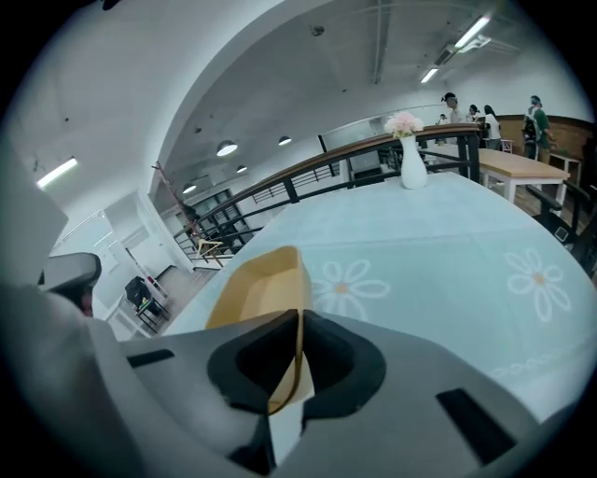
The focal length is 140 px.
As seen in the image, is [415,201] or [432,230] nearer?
[432,230]

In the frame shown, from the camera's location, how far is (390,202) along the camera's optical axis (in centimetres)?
44.1

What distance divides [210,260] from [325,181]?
578.6 cm

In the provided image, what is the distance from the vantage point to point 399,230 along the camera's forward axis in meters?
0.30

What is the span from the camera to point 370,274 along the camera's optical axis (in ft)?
0.78

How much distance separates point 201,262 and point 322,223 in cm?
338.0

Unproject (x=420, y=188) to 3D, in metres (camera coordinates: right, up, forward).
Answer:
(0.470, 0.211, 0.438)

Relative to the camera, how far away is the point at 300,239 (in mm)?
461

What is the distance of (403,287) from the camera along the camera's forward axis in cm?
18.8

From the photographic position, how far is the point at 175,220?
4.99 m

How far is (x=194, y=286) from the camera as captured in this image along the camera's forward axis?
7.286 ft

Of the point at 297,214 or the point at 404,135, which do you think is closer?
the point at 404,135

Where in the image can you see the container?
[251, 291]

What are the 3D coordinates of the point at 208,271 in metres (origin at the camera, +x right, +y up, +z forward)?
(-1.871, -0.599, 2.536)

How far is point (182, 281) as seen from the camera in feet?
8.72

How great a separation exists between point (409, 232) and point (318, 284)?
241 millimetres

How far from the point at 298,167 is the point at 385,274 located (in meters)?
0.89

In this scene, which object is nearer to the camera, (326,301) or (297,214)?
(326,301)
